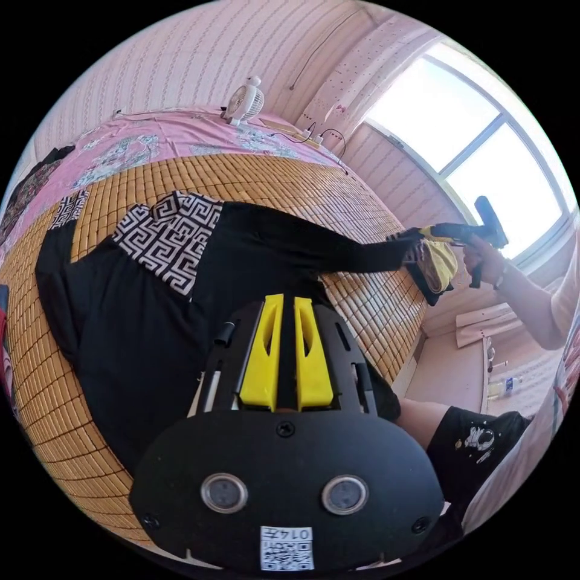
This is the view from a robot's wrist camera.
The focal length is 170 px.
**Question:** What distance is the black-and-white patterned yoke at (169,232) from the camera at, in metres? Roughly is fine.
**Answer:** 0.25m.

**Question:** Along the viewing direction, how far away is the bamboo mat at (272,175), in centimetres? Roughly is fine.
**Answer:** 46cm.

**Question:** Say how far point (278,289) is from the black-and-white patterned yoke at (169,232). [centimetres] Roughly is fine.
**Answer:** 23cm.

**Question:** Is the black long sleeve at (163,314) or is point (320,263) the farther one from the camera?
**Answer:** Point (320,263).

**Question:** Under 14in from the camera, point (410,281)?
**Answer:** Nope.

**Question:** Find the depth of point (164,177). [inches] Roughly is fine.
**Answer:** 12in.

